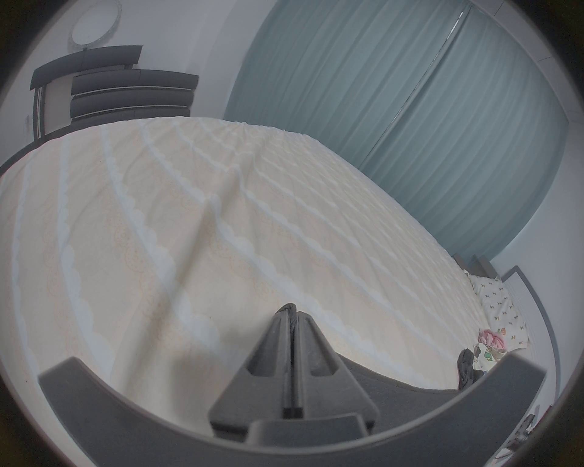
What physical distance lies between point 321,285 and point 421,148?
1.523 meters

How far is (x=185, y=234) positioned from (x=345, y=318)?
6.94 inches

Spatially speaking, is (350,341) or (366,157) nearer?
(350,341)

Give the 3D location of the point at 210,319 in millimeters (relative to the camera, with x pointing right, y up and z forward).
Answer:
(-58, -61, 96)

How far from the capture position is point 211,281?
0.115m

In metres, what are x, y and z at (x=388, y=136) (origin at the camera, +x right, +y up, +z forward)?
(0.818, 0.821, 1.066)

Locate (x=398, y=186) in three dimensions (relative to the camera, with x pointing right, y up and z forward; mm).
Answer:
(935, 411, 1192)

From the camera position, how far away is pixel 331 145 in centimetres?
132.4

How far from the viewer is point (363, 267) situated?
8.74 inches

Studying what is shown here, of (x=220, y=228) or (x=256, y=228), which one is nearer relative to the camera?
(x=220, y=228)

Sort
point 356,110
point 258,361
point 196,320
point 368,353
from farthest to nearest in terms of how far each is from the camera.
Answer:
point 356,110 > point 368,353 > point 196,320 > point 258,361

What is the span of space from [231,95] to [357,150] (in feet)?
5.504

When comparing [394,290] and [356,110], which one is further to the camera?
[356,110]

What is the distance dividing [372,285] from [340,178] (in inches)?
16.68

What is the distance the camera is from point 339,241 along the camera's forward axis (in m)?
0.239

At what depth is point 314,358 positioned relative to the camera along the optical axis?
0.182 ft

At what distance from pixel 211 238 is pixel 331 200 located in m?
0.265

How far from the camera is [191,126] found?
280 mm

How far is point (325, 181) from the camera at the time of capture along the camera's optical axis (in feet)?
1.358

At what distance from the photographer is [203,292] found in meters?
0.106

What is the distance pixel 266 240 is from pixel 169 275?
0.102 m

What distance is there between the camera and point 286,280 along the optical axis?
14.9 centimetres

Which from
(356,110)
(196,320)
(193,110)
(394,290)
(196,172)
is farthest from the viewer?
(193,110)
